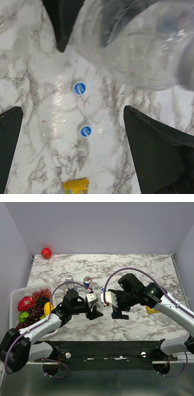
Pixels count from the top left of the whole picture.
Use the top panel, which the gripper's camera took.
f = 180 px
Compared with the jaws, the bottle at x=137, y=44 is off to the right.
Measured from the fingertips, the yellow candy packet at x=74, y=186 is 13 inches away.
